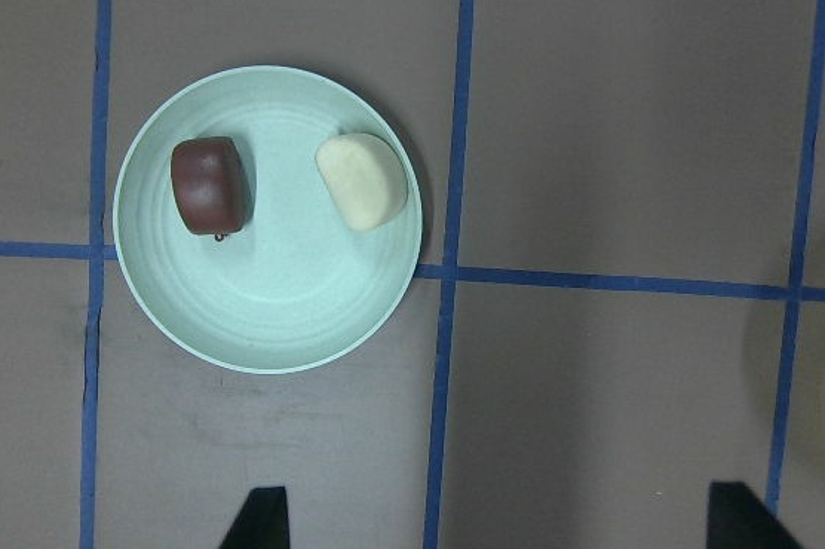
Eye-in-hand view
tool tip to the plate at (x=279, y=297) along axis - 315 millimetres.
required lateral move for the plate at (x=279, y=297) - Left.
